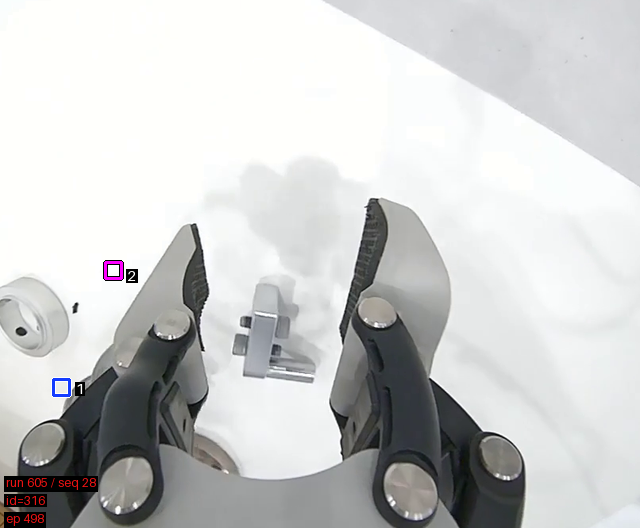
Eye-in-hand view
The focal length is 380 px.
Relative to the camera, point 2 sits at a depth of 7.8 inches.
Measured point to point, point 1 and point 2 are 4.4 inches apart.
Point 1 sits 9.8 inches from the camera.
